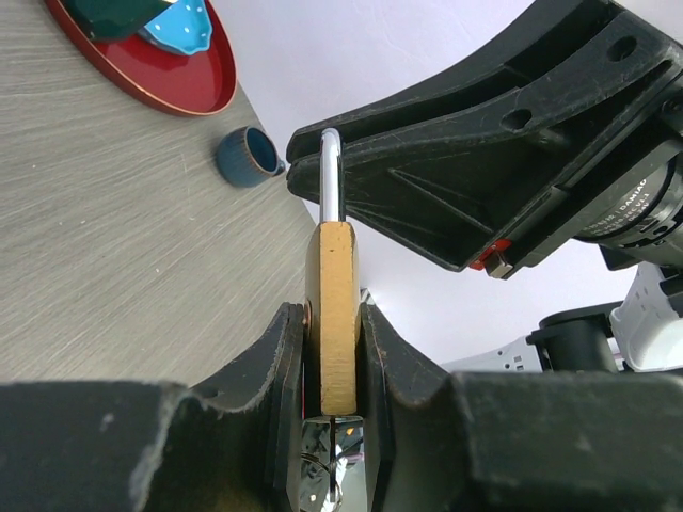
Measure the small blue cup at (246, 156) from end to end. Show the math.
Physical span: about 8.3 cm
Opposite edges: (234, 131), (260, 184)
Apparent span = sqrt((260 - 234)^2 + (184 - 131)^2) = 59 px
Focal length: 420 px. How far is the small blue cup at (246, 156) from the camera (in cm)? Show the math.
Distance = focal length * physical span / apparent span = 420 * 8.3 / 59 = 59.1 cm
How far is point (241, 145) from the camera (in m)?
0.591
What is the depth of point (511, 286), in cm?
81.7
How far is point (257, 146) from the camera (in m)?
0.647
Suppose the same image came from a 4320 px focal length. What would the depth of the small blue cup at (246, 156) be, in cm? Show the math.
Distance = focal length * physical span / apparent span = 4320 * 8.3 / 59 = 607.7 cm
